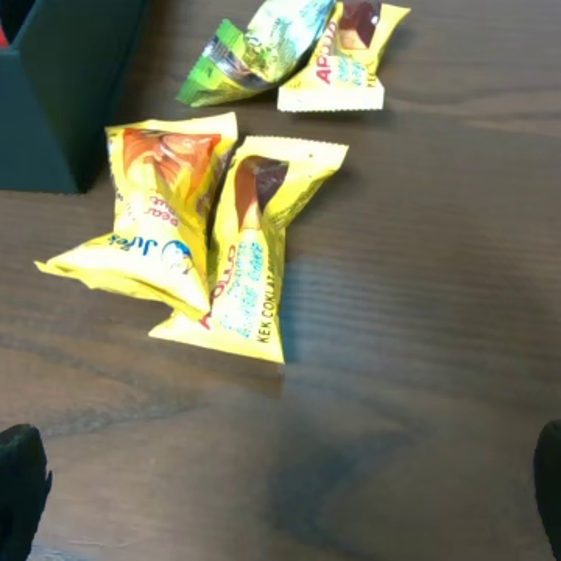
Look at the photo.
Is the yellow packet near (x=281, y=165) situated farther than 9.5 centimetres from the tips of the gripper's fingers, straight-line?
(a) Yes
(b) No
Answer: (a)
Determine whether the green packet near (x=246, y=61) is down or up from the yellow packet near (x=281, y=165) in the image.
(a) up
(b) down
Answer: (a)
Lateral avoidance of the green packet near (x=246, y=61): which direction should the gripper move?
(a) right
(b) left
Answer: (a)
